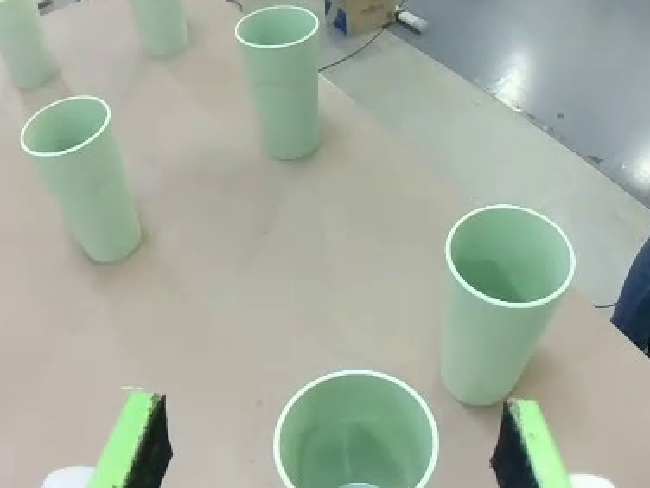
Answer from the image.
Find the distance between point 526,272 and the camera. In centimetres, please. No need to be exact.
45 cm
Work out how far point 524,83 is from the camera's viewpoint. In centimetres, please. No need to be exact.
237 cm
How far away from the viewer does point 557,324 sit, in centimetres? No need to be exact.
55 cm
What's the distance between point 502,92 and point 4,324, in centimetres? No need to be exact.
215 cm
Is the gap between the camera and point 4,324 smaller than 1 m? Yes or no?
Yes
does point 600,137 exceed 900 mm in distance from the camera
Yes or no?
Yes
